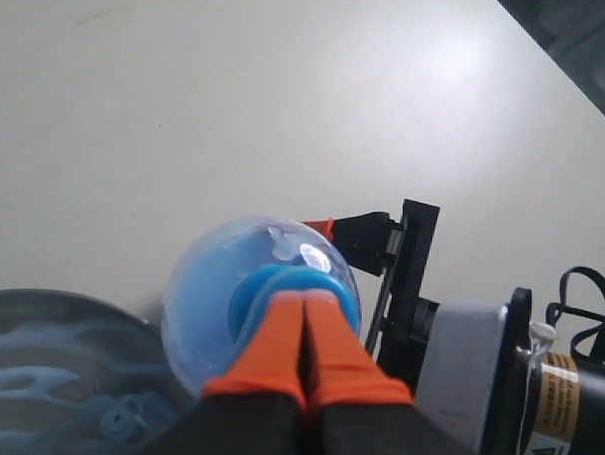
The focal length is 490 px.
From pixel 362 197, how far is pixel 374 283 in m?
0.07

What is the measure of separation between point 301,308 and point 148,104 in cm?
30.3

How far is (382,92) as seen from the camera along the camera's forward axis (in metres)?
0.46

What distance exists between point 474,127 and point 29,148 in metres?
0.40

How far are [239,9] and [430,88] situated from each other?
0.662ft

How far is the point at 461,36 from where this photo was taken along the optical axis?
20.57 inches

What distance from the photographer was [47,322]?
306 mm

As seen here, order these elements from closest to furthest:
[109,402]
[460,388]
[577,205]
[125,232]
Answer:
[460,388] < [109,402] < [125,232] < [577,205]

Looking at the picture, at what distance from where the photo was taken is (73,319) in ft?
1.02

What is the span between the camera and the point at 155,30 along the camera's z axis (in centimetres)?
38.4

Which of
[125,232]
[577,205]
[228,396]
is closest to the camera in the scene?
[228,396]

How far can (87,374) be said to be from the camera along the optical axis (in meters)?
0.31

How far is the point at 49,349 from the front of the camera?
30.3cm

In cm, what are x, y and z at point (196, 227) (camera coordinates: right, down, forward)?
(-7.8, 0.0, 35.9)

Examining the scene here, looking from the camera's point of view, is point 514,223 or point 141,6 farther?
point 514,223

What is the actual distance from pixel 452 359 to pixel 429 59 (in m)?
0.37

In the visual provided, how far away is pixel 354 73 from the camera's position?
453 mm

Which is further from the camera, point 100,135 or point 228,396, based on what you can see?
point 100,135

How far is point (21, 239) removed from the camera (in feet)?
1.03

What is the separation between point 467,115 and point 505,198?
91 mm

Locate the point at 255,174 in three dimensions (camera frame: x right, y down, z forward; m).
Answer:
(-0.038, -0.042, 0.388)

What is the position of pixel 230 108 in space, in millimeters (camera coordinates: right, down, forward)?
(-59, -97, 393)

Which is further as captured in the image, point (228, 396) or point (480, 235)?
point (480, 235)
